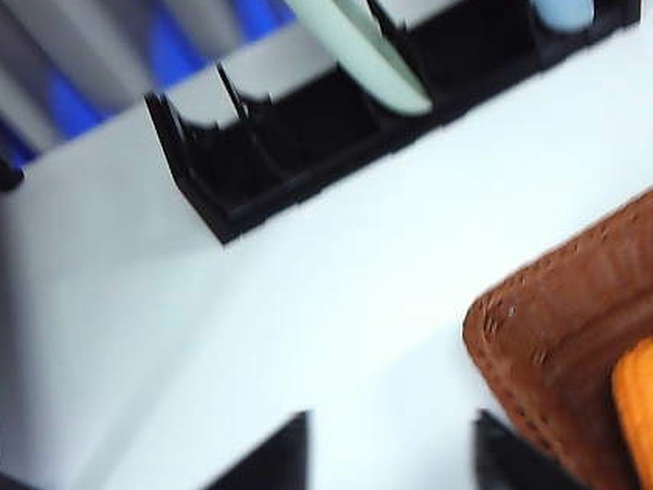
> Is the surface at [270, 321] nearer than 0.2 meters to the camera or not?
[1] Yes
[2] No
2
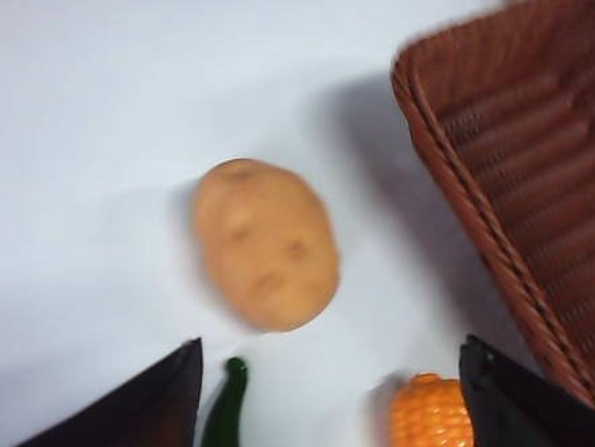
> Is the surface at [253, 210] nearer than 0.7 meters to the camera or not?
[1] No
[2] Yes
2
